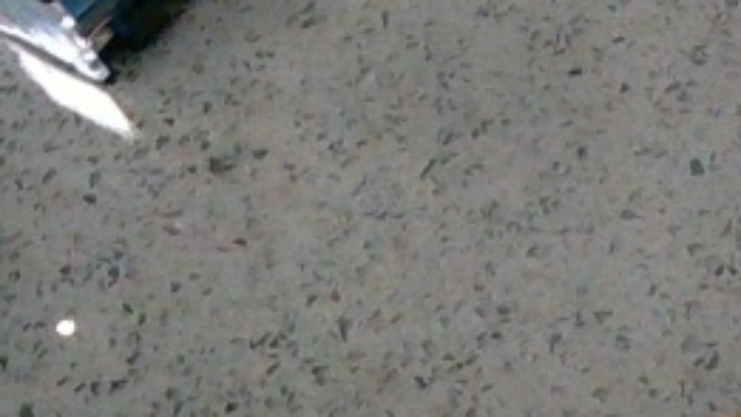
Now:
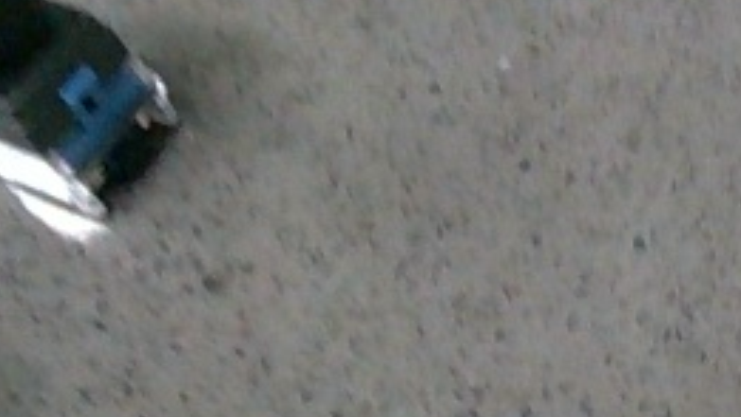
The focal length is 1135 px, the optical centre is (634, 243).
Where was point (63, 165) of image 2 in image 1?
[65, 17]
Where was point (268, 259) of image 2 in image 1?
[282, 145]
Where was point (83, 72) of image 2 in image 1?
out of view
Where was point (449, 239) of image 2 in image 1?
[486, 143]
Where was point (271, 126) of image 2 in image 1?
[299, 3]
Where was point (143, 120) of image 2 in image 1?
out of view
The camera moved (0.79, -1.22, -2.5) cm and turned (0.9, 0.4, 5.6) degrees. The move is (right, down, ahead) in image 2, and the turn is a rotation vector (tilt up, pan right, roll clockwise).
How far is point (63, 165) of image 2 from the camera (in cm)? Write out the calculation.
Same point in image 1: (65, 17)
Lens distortion: small
With the camera's turn undone = (65, 17) rotated by (-0.9, -0.4, -5.6) degrees = (38, 92)
Disparity in y = 92 - 165 = -73 px
Pixels from centre = 92 - 243 = -151 px
Depth = (focal length * move down - pixels from centre * move ahead) / disparity = (1135 * (-1.22) - (-151) * (-2.5)) / (-73) = (-1384.7 - 377.5) / (-73) = -1762.2 / (-73) = 24.1 cm
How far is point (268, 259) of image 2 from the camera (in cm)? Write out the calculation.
Same point in image 1: (282, 145)
Lens distortion: small
With the camera's turn undone = (282, 145) rotated by (-0.9, -0.4, -5.6) degrees = (267, 198)
Disparity in y = 198 - 259 = -61 px
Pixels from centre = 198 - 243 = -45 px
Depth = (focal length * move down - pixels from centre * move ahead) / disparity = (1135 * (-1.22) - (-45) * (-2.5)) / (-61) = (-1384.7 - 112.5) / (-61) = -1497.2 / (-61) = 24.5 cm
